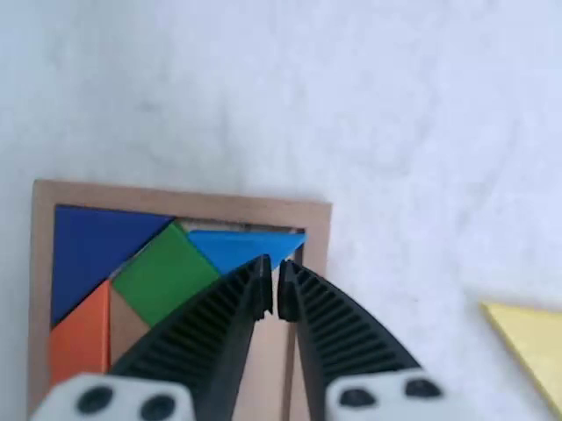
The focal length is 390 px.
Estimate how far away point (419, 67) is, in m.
0.152
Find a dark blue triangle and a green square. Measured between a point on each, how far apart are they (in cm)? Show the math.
Dark blue triangle: pixel (97, 240), depth ≈ 15.7 cm
Green square: pixel (169, 272), depth ≈ 15.6 cm
Gap across the image ≈ 3.1 cm
Depth gap = 15.7 − 15.6 = 0.1 cm
Straight-line distance = √(gap across the image² + depth gap²) = √(3.1² + 0.1²) = 3.1 cm
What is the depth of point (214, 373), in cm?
8.4
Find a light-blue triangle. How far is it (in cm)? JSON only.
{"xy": [226, 249], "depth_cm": 15.5}
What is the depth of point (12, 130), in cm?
16.2
